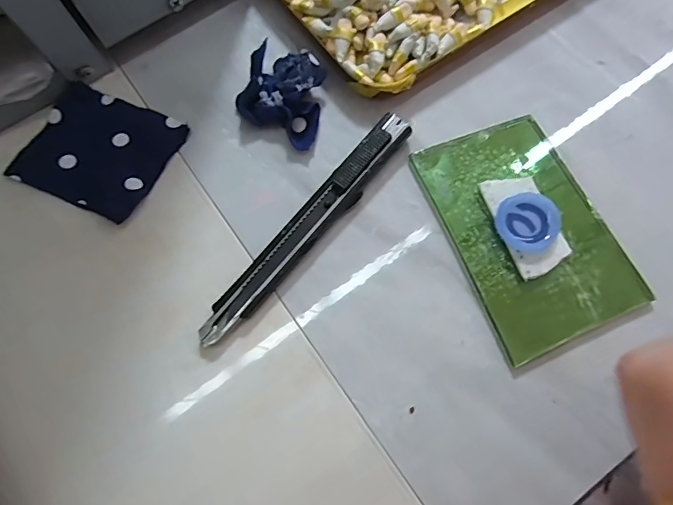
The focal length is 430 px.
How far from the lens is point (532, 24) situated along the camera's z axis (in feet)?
0.76

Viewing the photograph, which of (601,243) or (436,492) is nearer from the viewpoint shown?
(436,492)

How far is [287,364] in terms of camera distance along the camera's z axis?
18.6 cm

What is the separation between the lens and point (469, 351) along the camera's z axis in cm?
18.5

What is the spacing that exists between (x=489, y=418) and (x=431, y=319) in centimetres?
4.6

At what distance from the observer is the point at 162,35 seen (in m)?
0.23

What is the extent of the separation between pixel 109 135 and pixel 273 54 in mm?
93

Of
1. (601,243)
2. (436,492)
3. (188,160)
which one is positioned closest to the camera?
(436,492)

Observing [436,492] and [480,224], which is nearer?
[436,492]

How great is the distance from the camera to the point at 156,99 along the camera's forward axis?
220 millimetres

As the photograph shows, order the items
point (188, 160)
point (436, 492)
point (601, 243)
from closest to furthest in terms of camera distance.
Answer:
point (436, 492) < point (601, 243) < point (188, 160)

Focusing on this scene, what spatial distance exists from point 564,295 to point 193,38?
22.5cm

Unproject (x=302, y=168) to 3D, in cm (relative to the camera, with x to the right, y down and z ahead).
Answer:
(-1.7, -4.1, 21.1)

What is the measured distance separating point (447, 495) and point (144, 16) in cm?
25.7

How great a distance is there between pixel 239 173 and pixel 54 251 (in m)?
0.09

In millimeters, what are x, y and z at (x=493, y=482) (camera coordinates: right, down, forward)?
(63, 92, 173)

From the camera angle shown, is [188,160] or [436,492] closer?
[436,492]

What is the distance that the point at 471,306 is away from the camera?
0.19m

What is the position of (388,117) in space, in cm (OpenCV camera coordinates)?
(2.5, -6.4, 20.5)

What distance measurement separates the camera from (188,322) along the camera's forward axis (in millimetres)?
189

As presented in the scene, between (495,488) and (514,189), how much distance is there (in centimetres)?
12.6

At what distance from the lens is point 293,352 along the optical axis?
18.7 cm

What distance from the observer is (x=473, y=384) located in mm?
181
